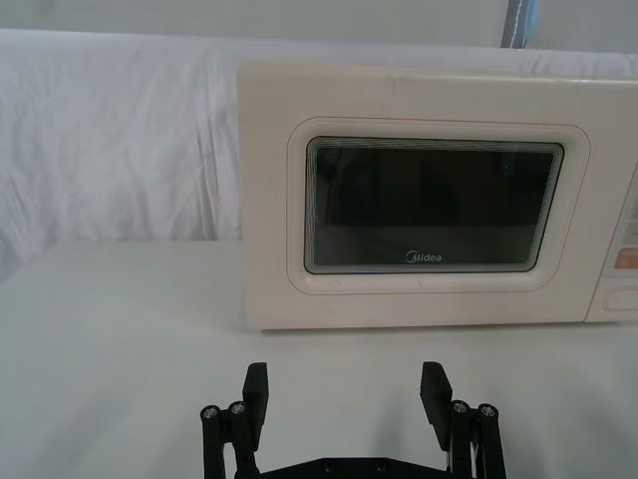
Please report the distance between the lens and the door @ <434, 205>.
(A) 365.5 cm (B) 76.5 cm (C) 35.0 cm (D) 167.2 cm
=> (C) 35.0 cm
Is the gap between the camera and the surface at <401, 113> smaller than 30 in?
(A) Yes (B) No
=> (A) Yes
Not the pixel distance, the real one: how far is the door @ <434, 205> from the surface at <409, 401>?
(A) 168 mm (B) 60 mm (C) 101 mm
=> (A) 168 mm
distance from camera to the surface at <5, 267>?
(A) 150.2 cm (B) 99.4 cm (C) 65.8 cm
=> (C) 65.8 cm
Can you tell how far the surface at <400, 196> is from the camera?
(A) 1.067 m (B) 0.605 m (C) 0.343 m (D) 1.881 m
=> (C) 0.343 m
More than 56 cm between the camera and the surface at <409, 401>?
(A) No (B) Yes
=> (A) No
